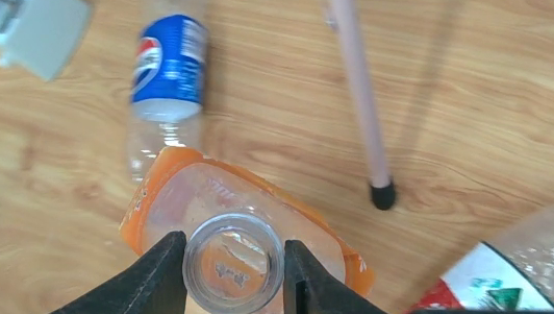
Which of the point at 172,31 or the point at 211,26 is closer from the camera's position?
the point at 172,31

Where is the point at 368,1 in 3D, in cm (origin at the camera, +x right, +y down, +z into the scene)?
(7.8, -13.3, 39.9)

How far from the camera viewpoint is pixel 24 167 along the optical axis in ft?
1.469

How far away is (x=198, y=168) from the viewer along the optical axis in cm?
17.1

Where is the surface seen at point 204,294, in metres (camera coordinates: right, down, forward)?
(-0.023, 0.043, 0.136)

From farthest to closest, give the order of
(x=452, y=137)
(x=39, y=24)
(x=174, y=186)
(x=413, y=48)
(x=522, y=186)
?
(x=39, y=24), (x=413, y=48), (x=452, y=137), (x=522, y=186), (x=174, y=186)

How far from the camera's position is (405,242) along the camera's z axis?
338 mm

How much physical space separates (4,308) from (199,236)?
0.377 metres

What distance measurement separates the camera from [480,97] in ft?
1.162

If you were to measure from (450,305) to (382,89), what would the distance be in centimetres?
17.8

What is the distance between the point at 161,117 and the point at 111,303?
0.294 metres

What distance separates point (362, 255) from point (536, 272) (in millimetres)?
116

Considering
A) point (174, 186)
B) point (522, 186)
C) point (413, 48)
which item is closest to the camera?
point (174, 186)

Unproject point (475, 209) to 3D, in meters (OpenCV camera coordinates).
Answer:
(0.145, 0.039, 0.333)

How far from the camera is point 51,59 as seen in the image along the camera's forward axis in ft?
1.494

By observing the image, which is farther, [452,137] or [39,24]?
[39,24]

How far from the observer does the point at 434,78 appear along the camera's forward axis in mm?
367

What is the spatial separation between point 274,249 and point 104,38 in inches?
15.50

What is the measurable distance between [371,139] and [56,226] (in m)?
0.311

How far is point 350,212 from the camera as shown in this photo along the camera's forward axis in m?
0.354

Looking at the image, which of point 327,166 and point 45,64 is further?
point 45,64

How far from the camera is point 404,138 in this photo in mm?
360

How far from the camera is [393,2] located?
1.291ft
